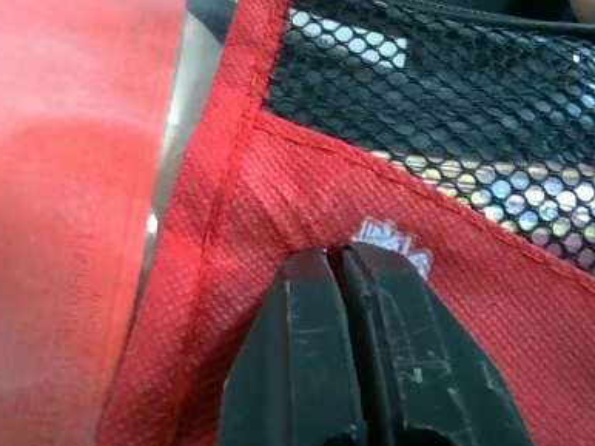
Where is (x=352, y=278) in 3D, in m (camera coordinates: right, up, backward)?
(0.007, -0.007, -0.083)

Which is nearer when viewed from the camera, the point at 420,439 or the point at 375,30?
the point at 420,439

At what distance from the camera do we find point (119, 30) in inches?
4.66

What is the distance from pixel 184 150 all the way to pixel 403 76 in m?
0.05

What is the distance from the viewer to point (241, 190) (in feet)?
0.33

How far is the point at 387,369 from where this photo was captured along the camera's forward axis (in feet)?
0.22

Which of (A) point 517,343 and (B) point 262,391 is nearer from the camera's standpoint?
(B) point 262,391

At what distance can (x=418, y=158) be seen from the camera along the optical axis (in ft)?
0.39

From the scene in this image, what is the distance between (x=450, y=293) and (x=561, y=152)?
44mm

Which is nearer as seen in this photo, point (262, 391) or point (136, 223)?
point (262, 391)

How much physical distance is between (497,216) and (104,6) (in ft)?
0.29

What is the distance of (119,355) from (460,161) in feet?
0.24

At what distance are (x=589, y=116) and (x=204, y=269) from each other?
0.09 m

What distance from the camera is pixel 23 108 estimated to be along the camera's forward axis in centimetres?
10.2

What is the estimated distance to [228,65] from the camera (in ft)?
0.39

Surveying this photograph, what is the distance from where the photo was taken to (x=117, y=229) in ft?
0.33

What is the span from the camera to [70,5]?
0.384 feet

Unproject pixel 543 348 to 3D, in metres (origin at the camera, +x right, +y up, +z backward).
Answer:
(0.043, -0.022, -0.108)

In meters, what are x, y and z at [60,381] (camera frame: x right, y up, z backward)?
(-0.034, -0.023, -0.086)

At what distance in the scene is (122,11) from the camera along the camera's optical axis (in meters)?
0.12
